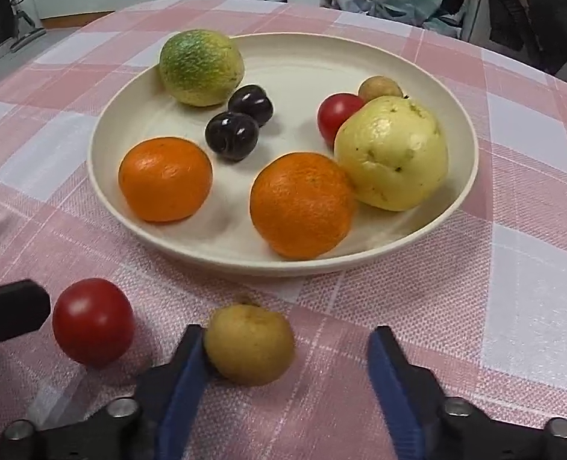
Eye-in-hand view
Q1. What's the straight distance from the cream plate near <460, 192> over to the small tan fruit near <250, 342>? Use a full sentence.
A1. The cream plate near <460, 192> and the small tan fruit near <250, 342> sit about 97 millimetres from each other.

Q2. Compute the depth of the cream plate near <460, 192> in camera coordinates. Use a full sentence.
A2. Looking through the camera, the cream plate near <460, 192> is about 133 millimetres away.

Q3. Please identify which of the surface at <75, 437> and the loose red tomato near <93, 321> is nearest the camera. Use a full sentence.
A3. Measured from the camera, the closer of the surface at <75, 437> and the loose red tomato near <93, 321> is the surface at <75, 437>.

Q4. Please determine how far apart the surface at <419, 6> and the surface at <28, 188> are. Use a full sentence.
A4. The estimated distance from the surface at <28, 188> to the surface at <419, 6> is 1594 millimetres.

Q5. how far is it the loose red tomato near <93, 321> to the surface at <329, 292>
Use a full sentence.
A5. The distance separating the loose red tomato near <93, 321> and the surface at <329, 292> is roughly 85 millimetres.

